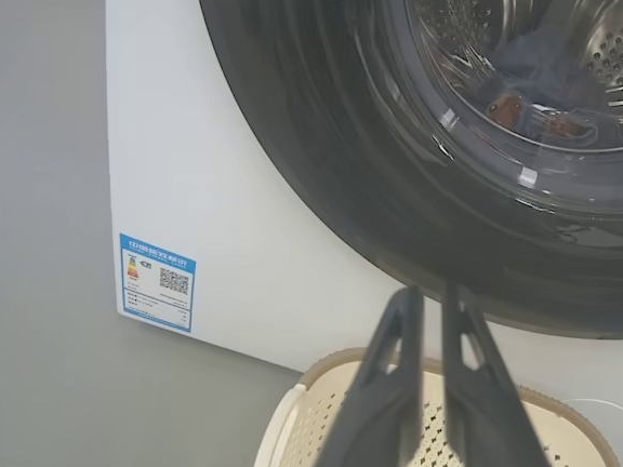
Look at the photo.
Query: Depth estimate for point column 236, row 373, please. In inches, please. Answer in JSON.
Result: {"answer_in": 22.4}
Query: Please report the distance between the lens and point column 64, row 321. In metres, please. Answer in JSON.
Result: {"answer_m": 0.562}
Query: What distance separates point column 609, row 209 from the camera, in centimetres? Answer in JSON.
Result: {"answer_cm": 35.3}
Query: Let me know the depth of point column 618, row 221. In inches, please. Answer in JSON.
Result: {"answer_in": 13.8}
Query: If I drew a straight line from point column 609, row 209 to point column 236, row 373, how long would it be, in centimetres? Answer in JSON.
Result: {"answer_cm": 39.5}
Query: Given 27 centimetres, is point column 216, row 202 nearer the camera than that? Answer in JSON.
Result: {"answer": false}
